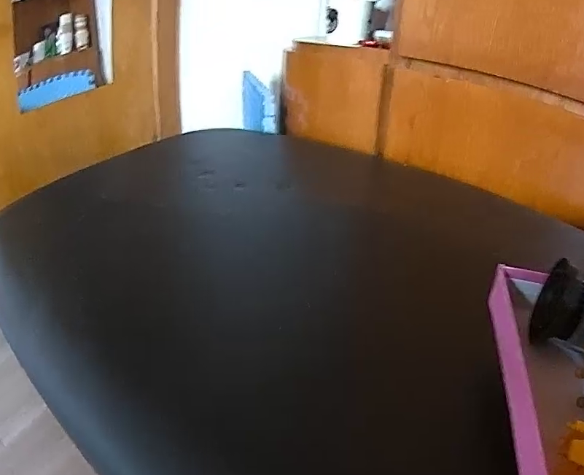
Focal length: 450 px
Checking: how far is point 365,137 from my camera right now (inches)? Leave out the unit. 29
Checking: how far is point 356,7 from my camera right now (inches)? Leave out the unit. 30
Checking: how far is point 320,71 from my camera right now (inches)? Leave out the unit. 31
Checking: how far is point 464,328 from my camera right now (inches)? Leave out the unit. 12
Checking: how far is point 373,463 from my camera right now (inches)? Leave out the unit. 8
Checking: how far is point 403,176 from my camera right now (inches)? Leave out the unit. 25
